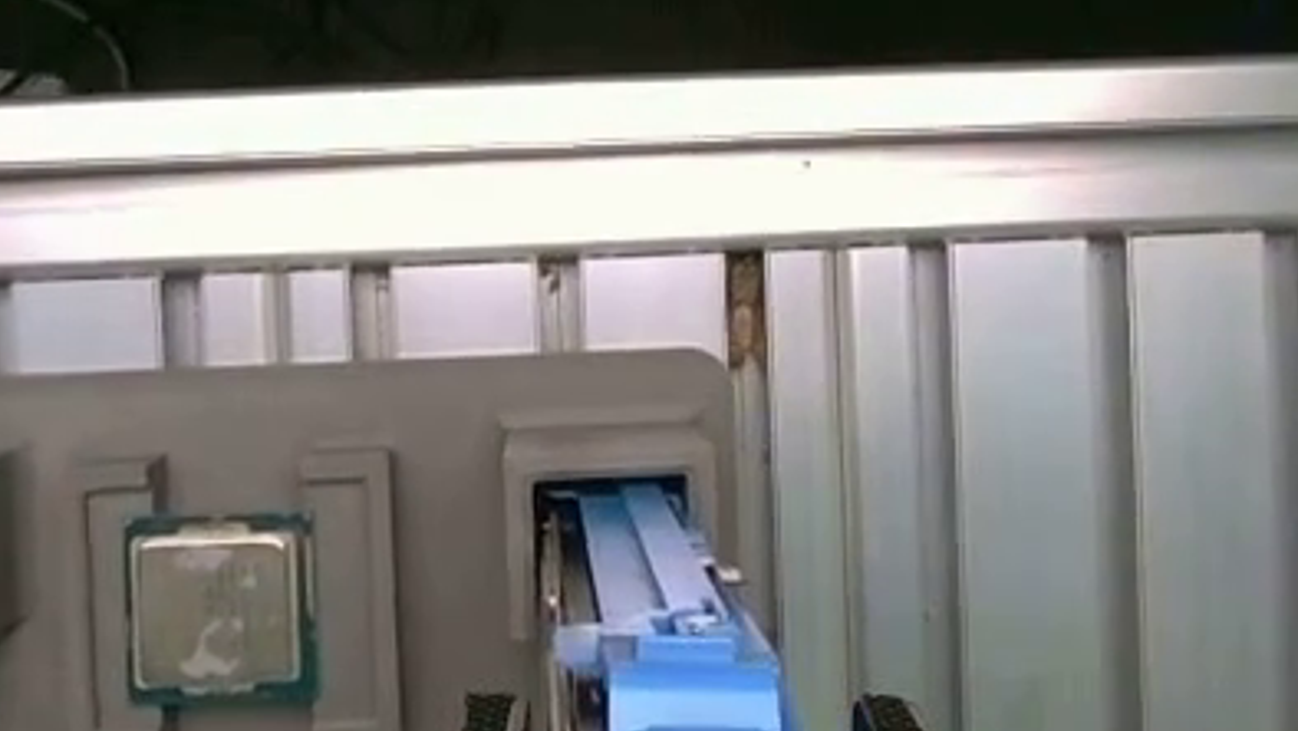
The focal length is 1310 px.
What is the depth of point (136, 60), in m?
1.091
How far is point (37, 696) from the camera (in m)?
0.265
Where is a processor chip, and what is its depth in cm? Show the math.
Location: (219, 587)
Opposite edges: (217, 519), (223, 700)
Span in pixels = sqrt((223 - 217)^2 + (700 - 519)^2) = 181 px
Actual span ≈ 3.6 cm
Depth = focal length * actual span / span in pixels = 1310 * 3.6 / 181 = 26.1 cm
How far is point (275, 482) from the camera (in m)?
0.264
